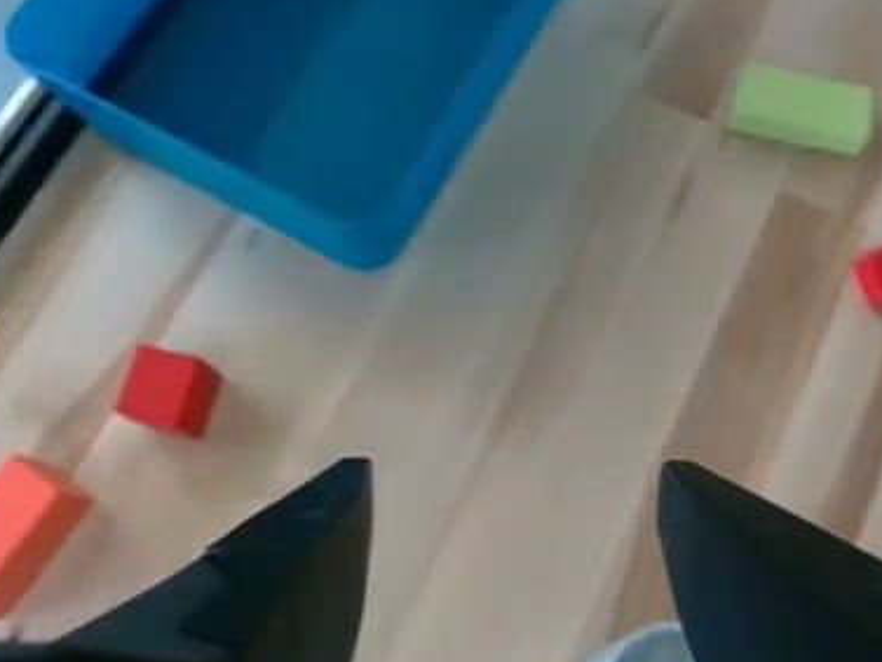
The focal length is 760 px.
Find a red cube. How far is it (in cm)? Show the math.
Location: (165, 388)
Opposite edges: (124, 374), (213, 406)
Size in the image = √((213 − 124)² + (406 − 374)²) = 95 px
Real size ≈ 3.8 cm
Distance from the camera = focal length × real size / size in the image = 760 × 3.8 / 95 = 30.4 cm
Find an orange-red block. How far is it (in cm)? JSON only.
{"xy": [1, 534], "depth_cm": 29.1}
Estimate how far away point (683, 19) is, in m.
0.39
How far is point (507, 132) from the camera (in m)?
0.37
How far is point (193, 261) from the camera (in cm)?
35.5
